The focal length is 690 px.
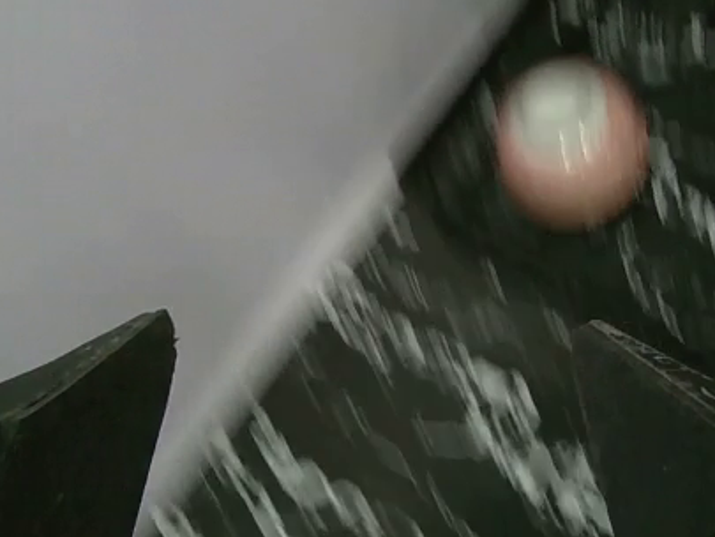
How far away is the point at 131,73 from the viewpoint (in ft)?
1.34

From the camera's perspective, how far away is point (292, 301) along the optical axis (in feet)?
2.02

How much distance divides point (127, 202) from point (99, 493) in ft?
1.19

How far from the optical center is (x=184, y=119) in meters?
0.45

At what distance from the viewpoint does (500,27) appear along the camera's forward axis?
0.63 m

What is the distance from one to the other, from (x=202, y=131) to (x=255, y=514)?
0.31 metres

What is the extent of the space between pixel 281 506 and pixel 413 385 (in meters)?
0.14

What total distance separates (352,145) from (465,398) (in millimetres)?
227

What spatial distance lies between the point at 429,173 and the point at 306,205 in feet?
0.37

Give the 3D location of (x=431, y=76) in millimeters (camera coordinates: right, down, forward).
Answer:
(67, -173, 612)

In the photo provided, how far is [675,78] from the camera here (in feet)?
1.78

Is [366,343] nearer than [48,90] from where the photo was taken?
No

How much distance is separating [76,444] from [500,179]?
20.21 inches

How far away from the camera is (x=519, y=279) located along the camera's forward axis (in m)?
0.54

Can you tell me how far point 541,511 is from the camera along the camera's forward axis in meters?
0.47

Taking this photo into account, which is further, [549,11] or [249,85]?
[549,11]

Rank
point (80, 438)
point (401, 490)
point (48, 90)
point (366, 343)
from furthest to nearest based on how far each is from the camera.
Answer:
point (366, 343) → point (401, 490) → point (48, 90) → point (80, 438)

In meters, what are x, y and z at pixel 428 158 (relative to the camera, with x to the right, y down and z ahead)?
(0.062, -0.096, 0.596)

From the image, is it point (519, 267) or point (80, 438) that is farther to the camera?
point (519, 267)

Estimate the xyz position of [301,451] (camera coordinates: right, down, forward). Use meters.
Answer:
(-0.046, 0.149, 0.570)

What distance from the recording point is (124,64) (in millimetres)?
402

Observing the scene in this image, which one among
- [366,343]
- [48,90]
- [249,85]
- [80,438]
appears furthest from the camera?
[366,343]

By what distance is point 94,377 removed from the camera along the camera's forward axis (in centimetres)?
11.1
